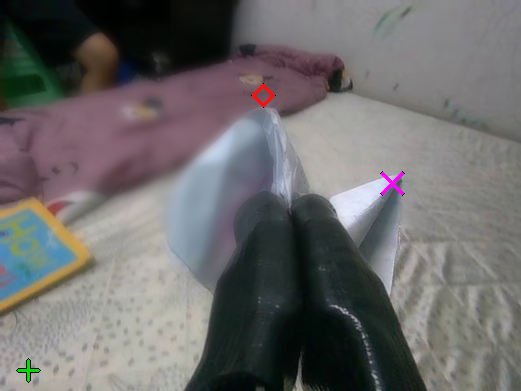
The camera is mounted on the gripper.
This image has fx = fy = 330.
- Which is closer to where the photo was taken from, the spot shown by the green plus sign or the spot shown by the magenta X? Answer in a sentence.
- Looking at the spot shown by the green plus sign and the spot shown by the magenta X, the camera sits closer to the spot shown by the magenta X.
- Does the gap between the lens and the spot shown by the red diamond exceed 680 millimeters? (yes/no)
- Yes
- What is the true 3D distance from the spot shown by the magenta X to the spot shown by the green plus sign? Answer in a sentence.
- The real-world distance between the spot shown by the magenta X and the spot shown by the green plus sign is approximately 397 millimeters.
